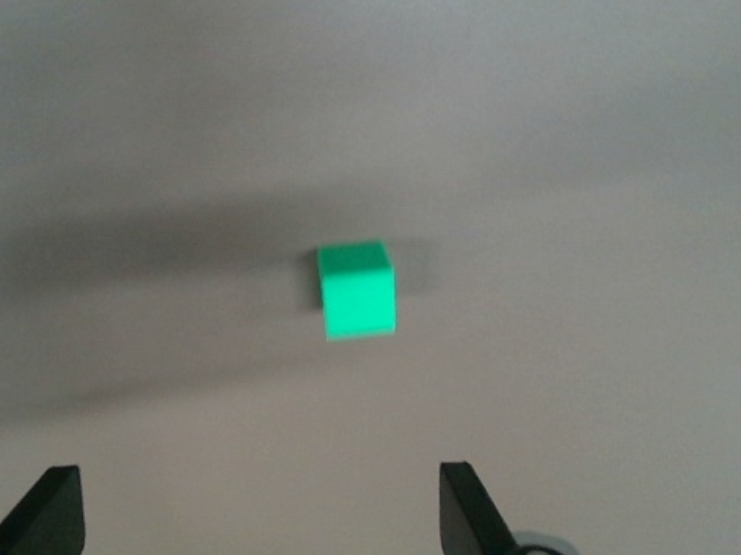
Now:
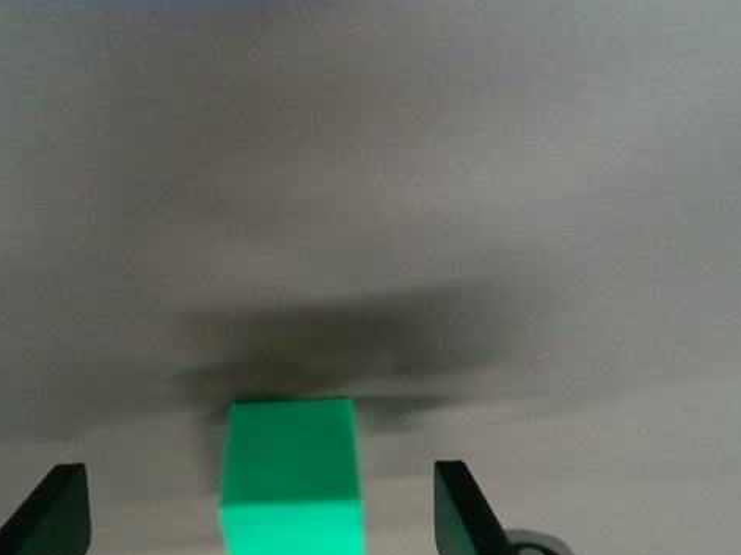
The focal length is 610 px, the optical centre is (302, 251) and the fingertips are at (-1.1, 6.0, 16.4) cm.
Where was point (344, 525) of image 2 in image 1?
[383, 286]
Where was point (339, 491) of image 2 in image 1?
[381, 264]
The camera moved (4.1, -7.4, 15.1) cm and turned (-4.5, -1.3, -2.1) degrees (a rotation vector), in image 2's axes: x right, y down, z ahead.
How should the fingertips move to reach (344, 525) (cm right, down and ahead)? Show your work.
In image 1: (383, 286)
Lens distortion: small
Without the rotation = (383, 286) rotated by (4.5, 1.3, 2.1) degrees = (397, 241)
Disparity in y = 241 - 525 = -284 px
Pixels from centre = 241 - 251 = -10 px
Depth = (focal length * move down - pixels from centre * move ahead) / disparity = (610 * (-7.4) - (-10) * 15.1) / (-284) = (-4514 - (-151)) / (-284) = -4363 / (-284) = 15.4 cm
Right of the camera = (x - centre x) * depth / focal length = (344 - 302) * 15.4 / 610 = 1.1 cm
Down from the camera = (y - centre y) * depth / focal length = (525 - 251) * 15.4 / 610 = 6.9 cm
Offset = (right, down, depth) - fingertips = (1.1, 6.9, 15.4) - (-1.1, 6.0, 16.4) = (2.2, 0.9, -1.0) cm
Is that point where the fingertips would close? maybe
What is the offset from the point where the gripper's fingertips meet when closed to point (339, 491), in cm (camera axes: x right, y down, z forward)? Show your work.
In image 1: (381, 264)
Lens distortion: small
Without the rotation = (381, 264) rotated by (4.5, 1.3, 2.1) degrees = (396, 219)
Disparity in y = 219 - 491 = -272 px
Pixels from centre = 219 - 251 = -32 px
Depth = (focal length * move down - pixels from centre * move ahead) / disparity = (610 * (-7.4) - (-32) * 15.1) / (-272) = (-4514 - (-483.2)) / (-272) = -4030.8 / (-272) = 14.8 cm
Right of the camera = (x - centre x) * depth / focal length = (339 - 302) * 14.8 / 610 = 0.9 cm
Down from the camera = (y - centre y) * depth / focal length = (491 - 251) * 14.8 / 610 = 5.8 cm
Offset = (right, down, depth) - fingertips = (0.9, 5.8, 14.8) - (-1.1, 6.0, 16.4) = (2.0, -0.2, -1.6) cm
Is that point where the fingertips would close? yes
